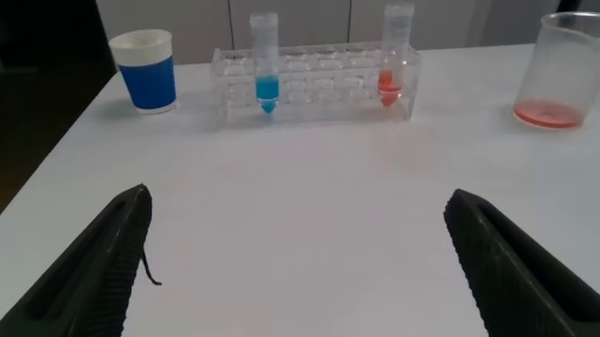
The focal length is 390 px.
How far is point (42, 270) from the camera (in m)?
0.31
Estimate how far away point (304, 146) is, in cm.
43.5
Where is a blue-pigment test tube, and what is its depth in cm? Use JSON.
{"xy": [264, 22], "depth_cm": 41.6}
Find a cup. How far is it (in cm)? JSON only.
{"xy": [142, 51], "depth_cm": 46.1}
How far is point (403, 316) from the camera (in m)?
0.26
